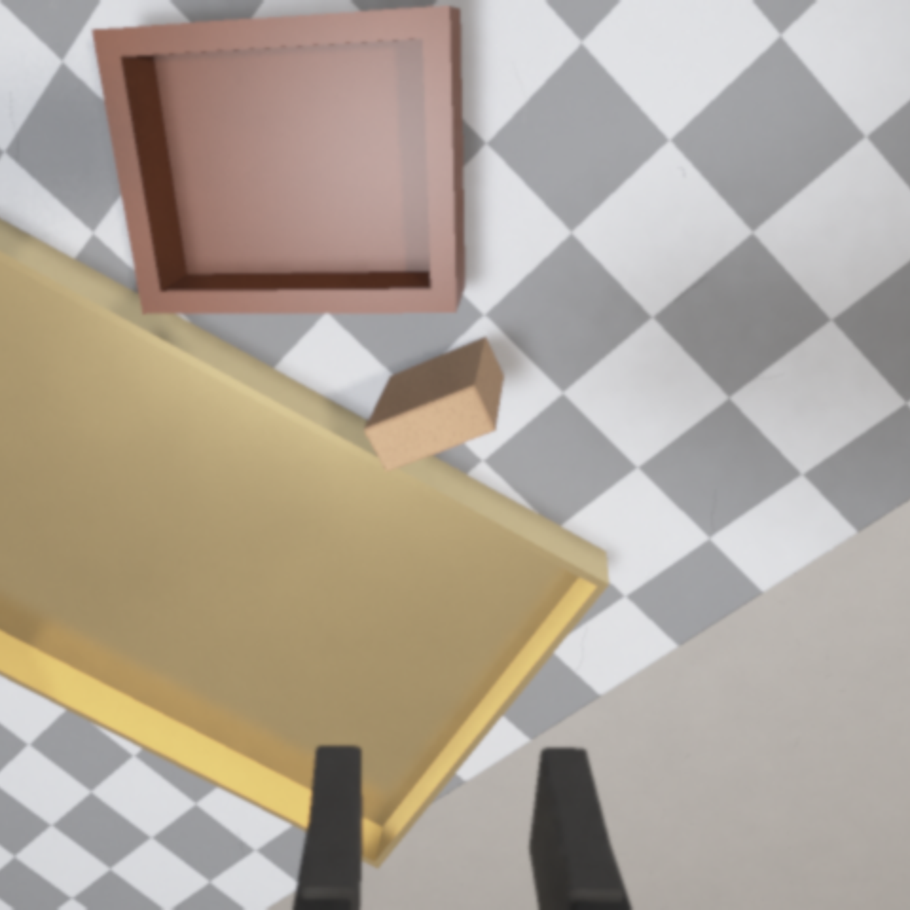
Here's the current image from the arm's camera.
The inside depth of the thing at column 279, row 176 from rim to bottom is 2.5 cm.
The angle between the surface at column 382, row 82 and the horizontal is 0 deg.
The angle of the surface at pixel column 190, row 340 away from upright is 0 deg.
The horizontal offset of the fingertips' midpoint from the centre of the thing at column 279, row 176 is 10.1 cm.
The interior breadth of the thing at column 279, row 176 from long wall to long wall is 7.3 cm.
